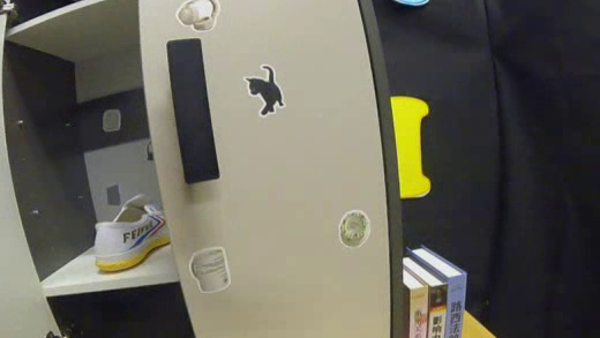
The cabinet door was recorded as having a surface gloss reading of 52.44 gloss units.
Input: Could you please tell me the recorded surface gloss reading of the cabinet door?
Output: The recorded surface gloss reading of the cabinet door is 52.44 gloss units.
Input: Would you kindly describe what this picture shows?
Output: A partly open cabinet with stickers on its door holds a white shoe on a shelf, with some upright books and a yellow object to the right against a dark background.
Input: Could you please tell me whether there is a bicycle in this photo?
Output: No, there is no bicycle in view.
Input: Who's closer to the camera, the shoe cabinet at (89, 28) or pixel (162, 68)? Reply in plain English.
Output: Pixel (162, 68) is the nearer one.
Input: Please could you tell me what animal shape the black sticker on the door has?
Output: The black sticker is shaped like a cat.
